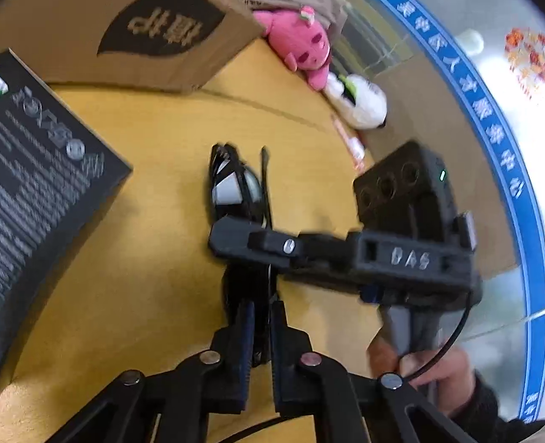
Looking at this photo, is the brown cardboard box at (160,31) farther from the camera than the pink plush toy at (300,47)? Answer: No
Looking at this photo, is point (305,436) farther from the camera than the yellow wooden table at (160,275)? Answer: Yes
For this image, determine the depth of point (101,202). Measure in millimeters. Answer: The depth is 70 mm.
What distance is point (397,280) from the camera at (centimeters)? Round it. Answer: Roughly 11 cm.
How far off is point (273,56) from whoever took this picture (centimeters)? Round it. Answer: That's 41 cm.
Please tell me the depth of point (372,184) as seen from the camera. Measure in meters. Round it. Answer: Looks like 0.19 m.
